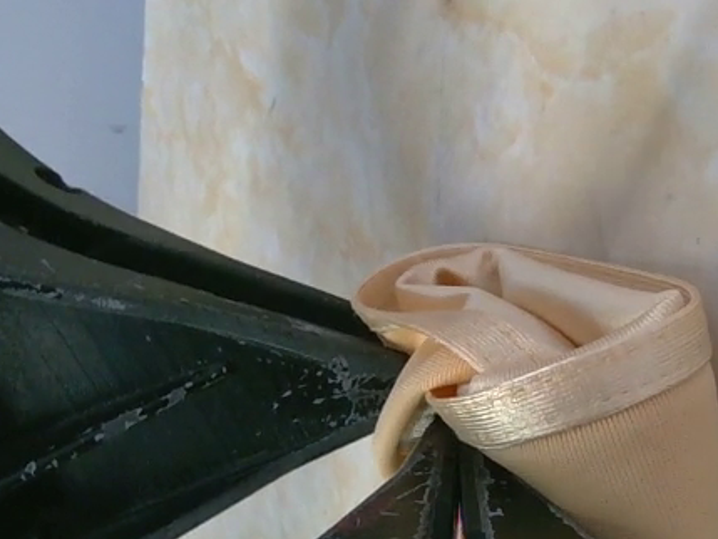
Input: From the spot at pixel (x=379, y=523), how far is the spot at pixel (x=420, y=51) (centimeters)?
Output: about 11 centimeters
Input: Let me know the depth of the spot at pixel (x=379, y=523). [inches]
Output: about 3 inches
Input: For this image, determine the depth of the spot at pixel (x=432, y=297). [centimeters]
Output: about 13 centimeters
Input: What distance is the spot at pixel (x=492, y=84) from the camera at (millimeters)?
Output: about 143 millimeters
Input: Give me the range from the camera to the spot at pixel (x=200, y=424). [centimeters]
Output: about 14 centimeters
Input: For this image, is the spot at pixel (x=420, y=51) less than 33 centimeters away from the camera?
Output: yes
